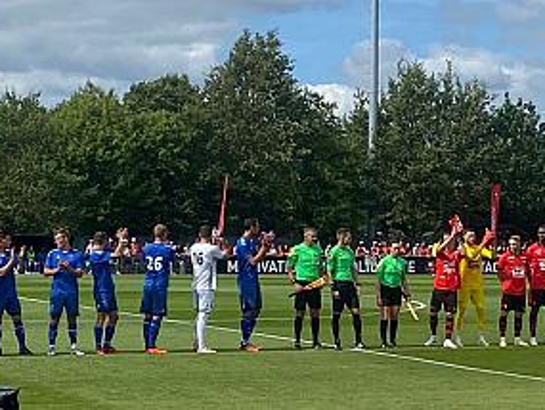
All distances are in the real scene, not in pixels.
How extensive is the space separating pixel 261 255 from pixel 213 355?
6.55 ft

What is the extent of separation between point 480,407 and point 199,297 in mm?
8375

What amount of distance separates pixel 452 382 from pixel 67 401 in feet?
16.2

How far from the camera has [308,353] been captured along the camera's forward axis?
23931 mm

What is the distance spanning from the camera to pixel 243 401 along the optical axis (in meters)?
17.7

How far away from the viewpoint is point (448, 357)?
77.4ft

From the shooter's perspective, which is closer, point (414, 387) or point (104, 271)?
point (414, 387)

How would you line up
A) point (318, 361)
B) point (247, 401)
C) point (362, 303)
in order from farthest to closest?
point (362, 303)
point (318, 361)
point (247, 401)

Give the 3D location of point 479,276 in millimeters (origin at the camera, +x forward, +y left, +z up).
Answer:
(26938, -3361, -1167)

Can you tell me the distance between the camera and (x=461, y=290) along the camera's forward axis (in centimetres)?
2654

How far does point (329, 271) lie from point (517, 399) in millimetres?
7705

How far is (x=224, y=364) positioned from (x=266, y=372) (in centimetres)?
118

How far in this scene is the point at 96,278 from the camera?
24.3 meters

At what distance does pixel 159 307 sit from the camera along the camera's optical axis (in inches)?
959

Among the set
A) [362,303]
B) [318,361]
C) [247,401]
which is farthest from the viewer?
[362,303]

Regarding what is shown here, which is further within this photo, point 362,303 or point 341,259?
point 362,303

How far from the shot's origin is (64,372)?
814 inches

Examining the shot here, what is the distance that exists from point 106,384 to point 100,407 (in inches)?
88.1

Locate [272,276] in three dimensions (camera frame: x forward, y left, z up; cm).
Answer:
(6501, 0, -282)

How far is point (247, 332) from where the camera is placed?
24.7m

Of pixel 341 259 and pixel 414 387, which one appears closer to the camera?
pixel 414 387

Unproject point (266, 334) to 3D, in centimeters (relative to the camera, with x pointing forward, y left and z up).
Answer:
(2869, 10, -224)

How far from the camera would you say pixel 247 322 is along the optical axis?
2468cm
